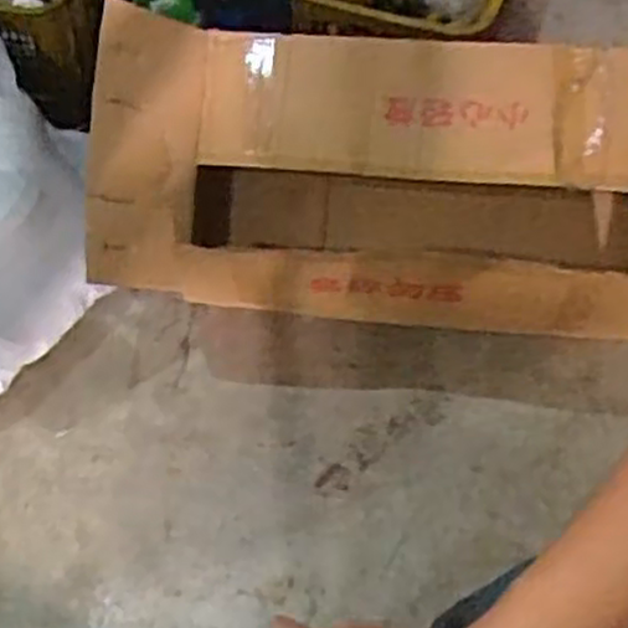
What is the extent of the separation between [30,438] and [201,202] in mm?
500

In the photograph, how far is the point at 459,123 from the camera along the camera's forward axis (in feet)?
4.87

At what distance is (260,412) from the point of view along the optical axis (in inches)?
61.82

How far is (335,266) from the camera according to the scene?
136.6 cm

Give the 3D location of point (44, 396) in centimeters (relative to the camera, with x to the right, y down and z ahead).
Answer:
(-47.3, 14.5, 154.7)

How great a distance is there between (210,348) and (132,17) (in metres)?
0.57

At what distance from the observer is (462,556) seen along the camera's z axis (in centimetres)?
144.1

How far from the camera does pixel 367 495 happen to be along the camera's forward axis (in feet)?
4.89

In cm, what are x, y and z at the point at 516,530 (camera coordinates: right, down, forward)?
(31.3, 33.9, 145.8)

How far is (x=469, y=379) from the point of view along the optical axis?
5.259 feet

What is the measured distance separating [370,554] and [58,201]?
0.74 meters

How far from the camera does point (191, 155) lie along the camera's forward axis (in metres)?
1.46

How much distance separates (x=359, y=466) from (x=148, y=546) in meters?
0.37

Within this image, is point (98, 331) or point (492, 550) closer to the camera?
point (492, 550)

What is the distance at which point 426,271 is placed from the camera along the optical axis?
1.39 metres

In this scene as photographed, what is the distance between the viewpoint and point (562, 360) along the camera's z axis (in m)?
1.62

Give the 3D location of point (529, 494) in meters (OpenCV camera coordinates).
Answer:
(0.340, 0.290, 1.500)

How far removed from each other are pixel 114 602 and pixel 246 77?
2.830 ft

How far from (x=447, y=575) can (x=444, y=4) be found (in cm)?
106.4

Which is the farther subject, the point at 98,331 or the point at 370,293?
the point at 98,331
